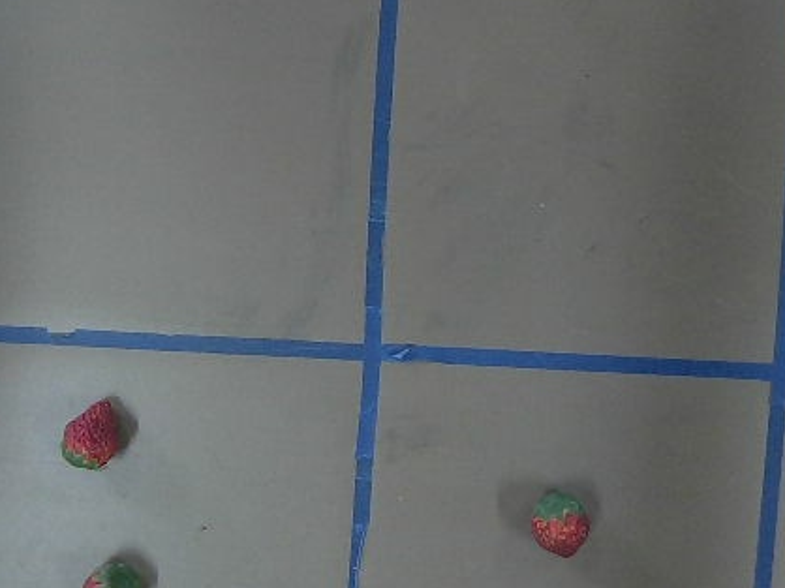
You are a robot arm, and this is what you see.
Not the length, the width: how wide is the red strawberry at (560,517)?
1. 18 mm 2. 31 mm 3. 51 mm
2
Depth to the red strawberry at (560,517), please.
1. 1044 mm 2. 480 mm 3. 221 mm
2
